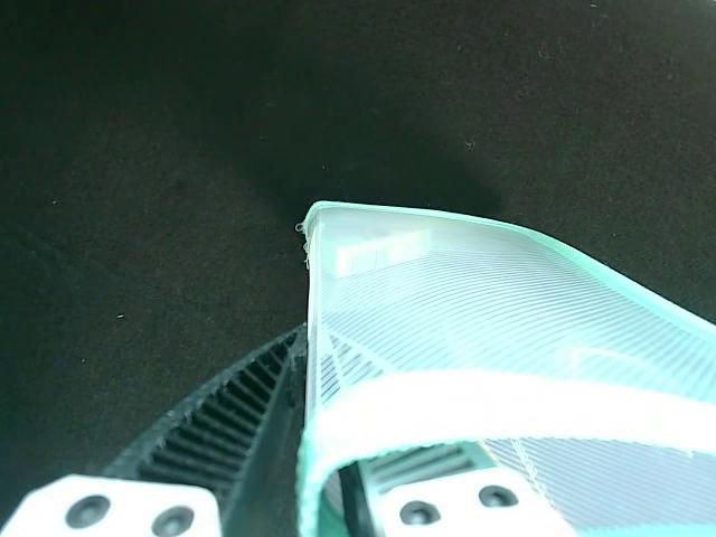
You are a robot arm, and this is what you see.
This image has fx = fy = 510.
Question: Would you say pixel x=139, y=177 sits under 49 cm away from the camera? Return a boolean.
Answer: true

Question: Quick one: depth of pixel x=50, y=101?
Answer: 20.3 cm

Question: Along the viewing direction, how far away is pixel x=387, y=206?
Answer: 22.3 cm

